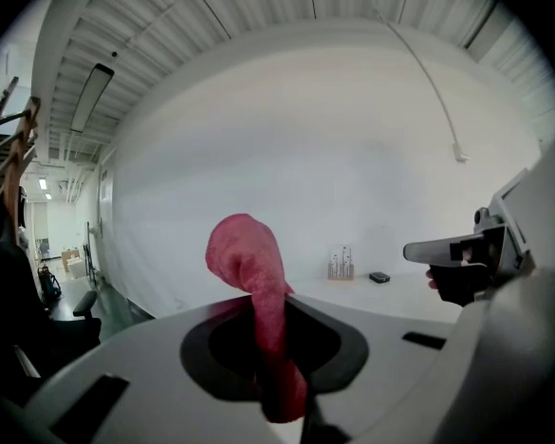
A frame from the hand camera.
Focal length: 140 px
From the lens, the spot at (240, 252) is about 9.3 centimetres away.
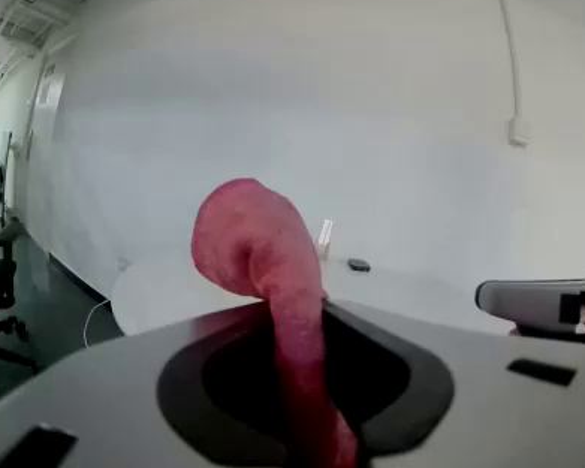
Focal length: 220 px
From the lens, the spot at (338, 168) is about 73.5 centimetres away.
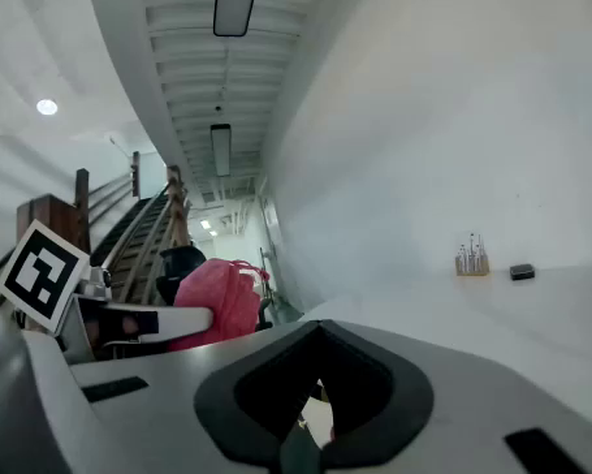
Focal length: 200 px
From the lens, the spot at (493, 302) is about 29.3 centimetres away.
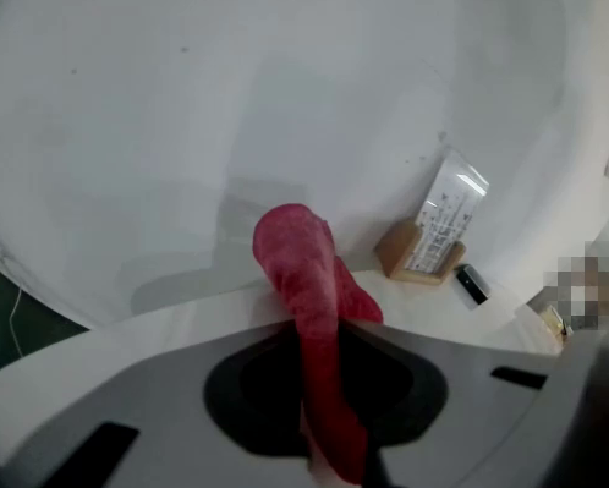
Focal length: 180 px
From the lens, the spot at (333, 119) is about 10.8 centimetres away.
